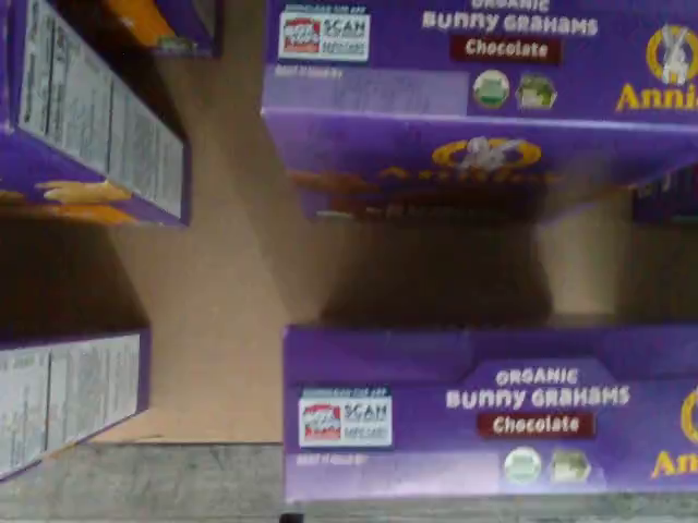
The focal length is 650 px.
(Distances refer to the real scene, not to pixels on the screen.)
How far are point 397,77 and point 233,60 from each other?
0.234 metres

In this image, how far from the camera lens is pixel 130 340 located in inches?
13.46

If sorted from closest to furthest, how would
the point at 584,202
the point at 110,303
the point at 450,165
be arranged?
the point at 450,165
the point at 584,202
the point at 110,303

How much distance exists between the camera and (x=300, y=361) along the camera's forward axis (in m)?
0.176

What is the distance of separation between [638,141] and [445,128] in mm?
59

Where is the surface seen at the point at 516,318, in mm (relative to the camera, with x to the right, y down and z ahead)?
(92, 26, 383)

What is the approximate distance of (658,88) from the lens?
18.6cm

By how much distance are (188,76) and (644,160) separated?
27.0cm

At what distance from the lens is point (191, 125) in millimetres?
385

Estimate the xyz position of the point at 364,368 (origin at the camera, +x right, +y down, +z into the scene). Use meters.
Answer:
(0.002, 0.026, 0.175)

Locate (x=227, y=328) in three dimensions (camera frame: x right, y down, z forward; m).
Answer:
(-0.075, 0.032, 0.379)

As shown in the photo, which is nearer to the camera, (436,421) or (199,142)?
(436,421)

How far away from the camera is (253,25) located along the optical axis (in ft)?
1.285

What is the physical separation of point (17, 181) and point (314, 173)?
11.0 cm

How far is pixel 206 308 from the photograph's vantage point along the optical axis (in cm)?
37.9

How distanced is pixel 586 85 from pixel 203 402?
0.903 ft

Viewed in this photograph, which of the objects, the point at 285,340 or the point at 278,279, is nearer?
the point at 285,340

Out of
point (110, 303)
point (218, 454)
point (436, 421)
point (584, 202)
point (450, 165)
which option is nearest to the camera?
point (436, 421)

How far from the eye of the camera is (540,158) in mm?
215

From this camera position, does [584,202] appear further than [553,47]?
Yes

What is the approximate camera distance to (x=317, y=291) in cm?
38.1

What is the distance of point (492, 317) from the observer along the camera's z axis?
1.256 feet

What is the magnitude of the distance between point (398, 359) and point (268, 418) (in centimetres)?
21.9
